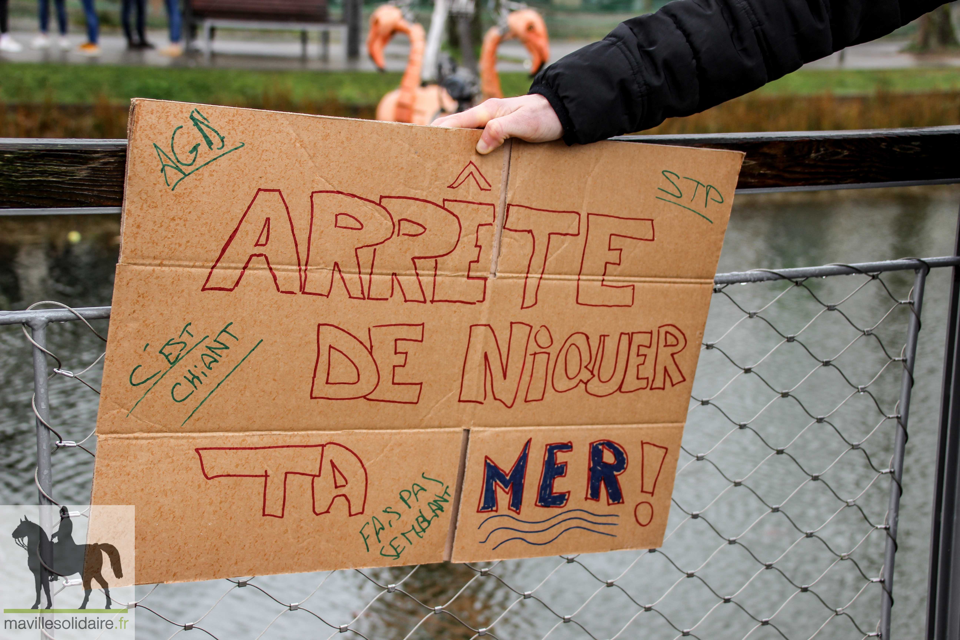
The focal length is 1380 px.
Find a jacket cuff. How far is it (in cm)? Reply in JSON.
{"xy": [556, 108], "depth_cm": 138.1}
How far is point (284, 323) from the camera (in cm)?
138.9
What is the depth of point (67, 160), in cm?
131.2
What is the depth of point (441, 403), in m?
1.471
